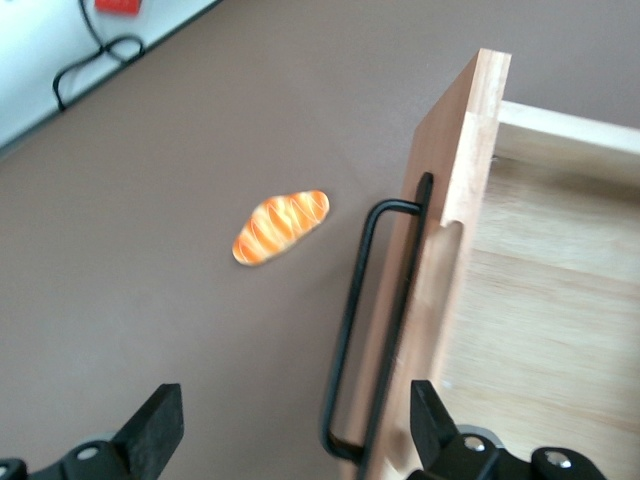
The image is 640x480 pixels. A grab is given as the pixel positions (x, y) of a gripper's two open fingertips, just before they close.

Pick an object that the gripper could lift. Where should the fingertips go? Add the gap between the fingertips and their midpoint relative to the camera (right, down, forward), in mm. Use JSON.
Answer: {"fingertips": [[260, 196], [299, 251]], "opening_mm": 81, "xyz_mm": [-52, -26, 466]}

